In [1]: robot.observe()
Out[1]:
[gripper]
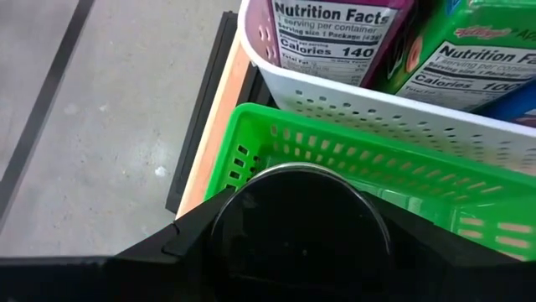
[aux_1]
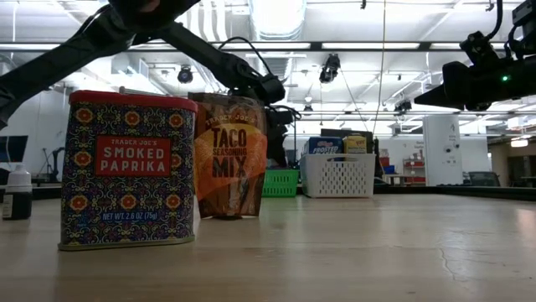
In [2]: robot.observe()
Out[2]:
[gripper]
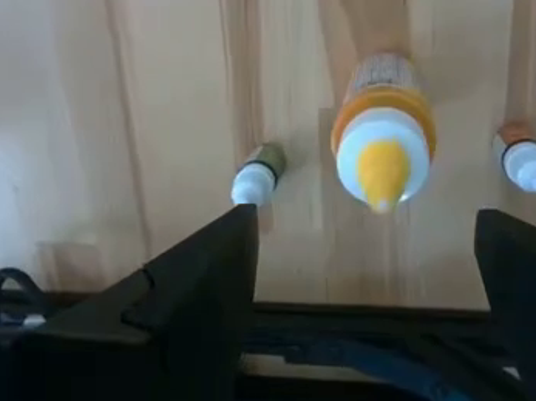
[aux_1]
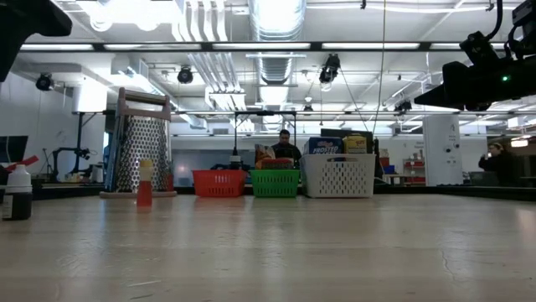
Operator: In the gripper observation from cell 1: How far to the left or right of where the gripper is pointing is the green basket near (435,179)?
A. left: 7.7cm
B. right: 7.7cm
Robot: B. right: 7.7cm
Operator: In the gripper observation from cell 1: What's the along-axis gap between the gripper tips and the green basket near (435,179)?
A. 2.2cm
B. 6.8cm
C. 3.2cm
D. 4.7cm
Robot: C. 3.2cm
